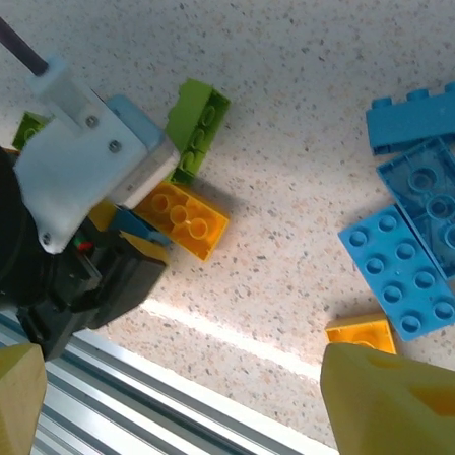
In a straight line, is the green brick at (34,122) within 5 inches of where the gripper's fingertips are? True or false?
False
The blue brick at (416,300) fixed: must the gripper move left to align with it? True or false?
False
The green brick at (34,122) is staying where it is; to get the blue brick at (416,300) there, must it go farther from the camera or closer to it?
Farther
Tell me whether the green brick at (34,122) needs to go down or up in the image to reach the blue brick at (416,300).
Down
